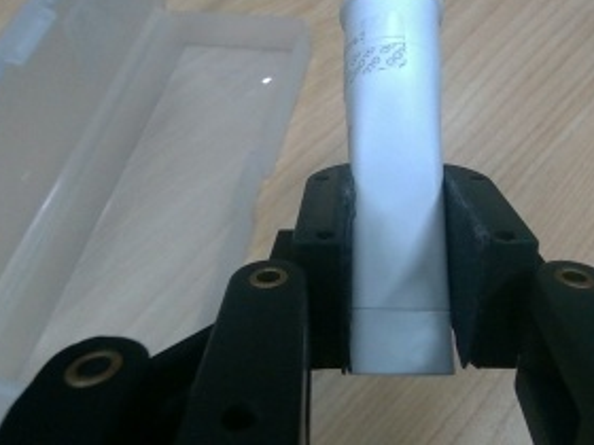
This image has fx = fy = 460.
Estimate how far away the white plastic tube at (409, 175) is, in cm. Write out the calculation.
Actual size: about 1.8 cm
Opposite edges: (355, 177), (441, 174)
Apparent size = sqrt((441 - 355)^2 + (177 - 174)^2) = 86 px
Depth = focal length * actual size / apparent size = 460 * 1.8 / 86 = 9.6 cm
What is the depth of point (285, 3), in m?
0.24
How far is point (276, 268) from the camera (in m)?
0.07
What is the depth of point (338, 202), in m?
0.09
